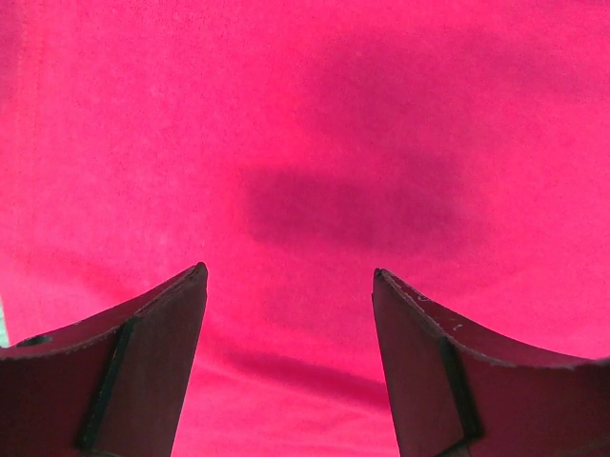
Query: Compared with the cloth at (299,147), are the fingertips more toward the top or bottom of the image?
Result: Bottom
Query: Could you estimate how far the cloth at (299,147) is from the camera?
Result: 7.0 inches
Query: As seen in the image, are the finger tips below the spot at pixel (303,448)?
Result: Nope
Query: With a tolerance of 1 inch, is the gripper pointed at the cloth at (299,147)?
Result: Yep
